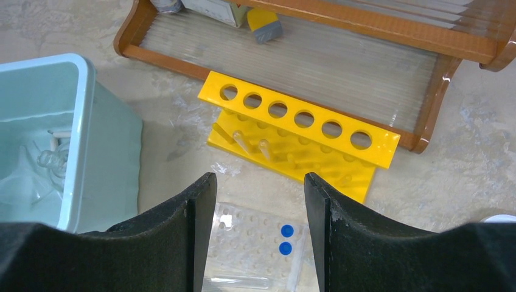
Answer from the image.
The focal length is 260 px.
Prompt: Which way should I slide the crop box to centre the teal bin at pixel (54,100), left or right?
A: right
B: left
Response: B

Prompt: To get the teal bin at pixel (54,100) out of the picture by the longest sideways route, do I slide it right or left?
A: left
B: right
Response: B

